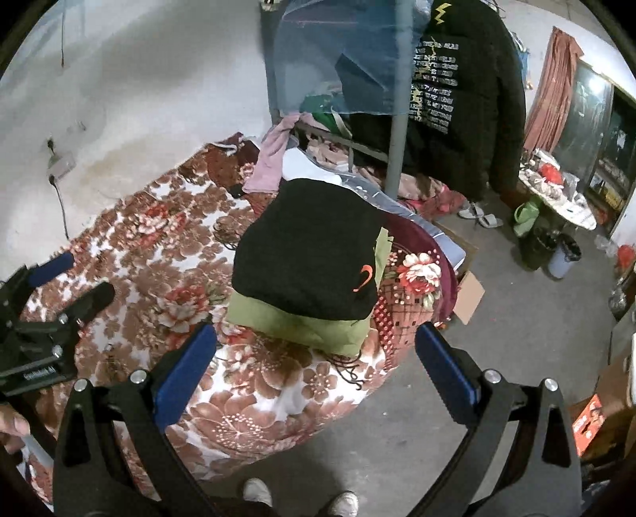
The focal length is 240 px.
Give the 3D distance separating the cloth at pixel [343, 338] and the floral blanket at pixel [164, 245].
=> About 79.5 centimeters.
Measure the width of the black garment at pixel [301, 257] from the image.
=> About 27.9 centimeters.
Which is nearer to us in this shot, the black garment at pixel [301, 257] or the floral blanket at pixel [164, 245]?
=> The black garment.
